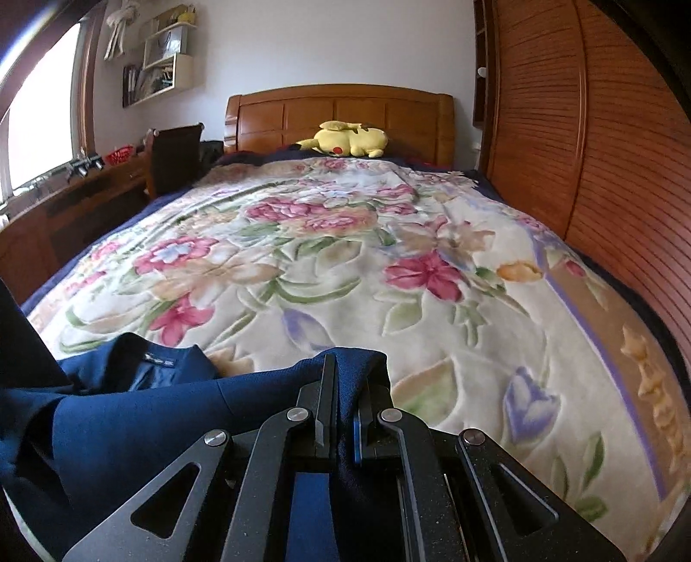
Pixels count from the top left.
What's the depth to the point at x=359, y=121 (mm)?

Around 1272 mm.

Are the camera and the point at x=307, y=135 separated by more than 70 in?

No.

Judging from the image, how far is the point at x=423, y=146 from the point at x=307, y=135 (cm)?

Around 66.9 cm.

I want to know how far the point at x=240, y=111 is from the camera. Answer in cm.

Around 127.1 cm.

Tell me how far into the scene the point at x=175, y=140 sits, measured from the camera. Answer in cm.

Around 91.1 cm.

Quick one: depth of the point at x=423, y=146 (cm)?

Around 130.5 cm.

